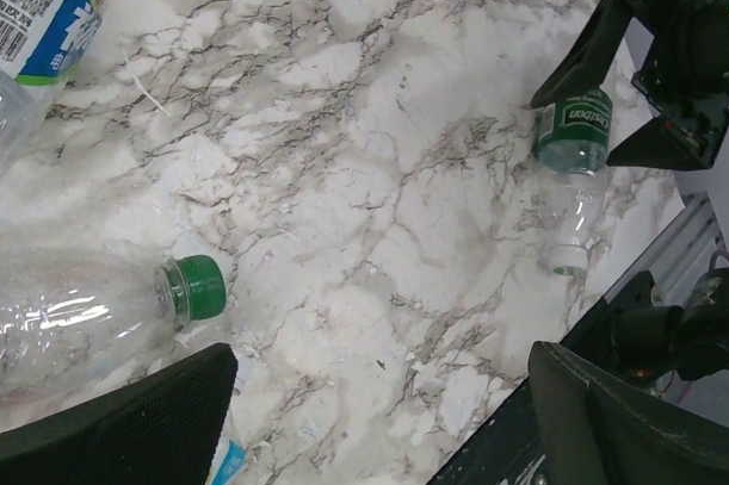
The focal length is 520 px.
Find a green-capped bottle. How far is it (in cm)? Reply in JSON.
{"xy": [23, 321], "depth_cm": 19.3}
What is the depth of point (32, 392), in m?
0.208
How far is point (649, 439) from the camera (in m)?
0.081
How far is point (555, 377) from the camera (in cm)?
12.7
